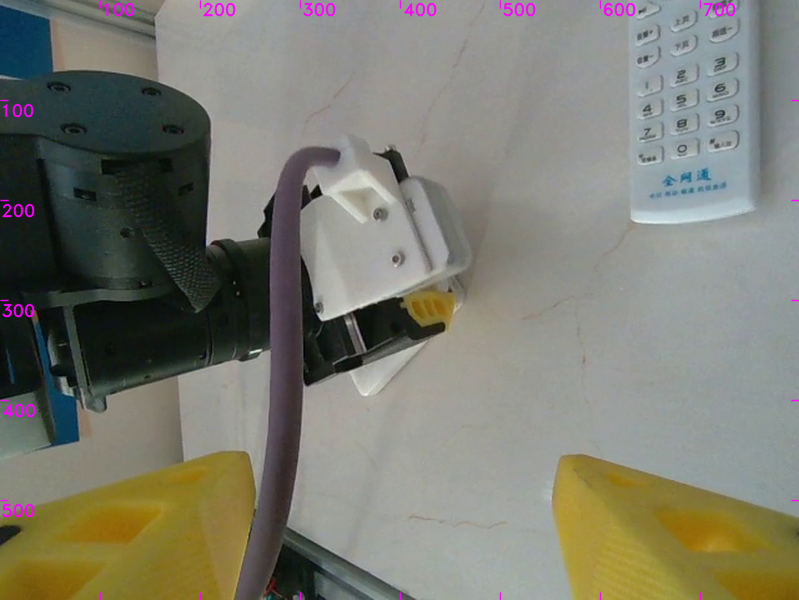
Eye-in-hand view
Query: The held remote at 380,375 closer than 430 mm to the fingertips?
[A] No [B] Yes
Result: B
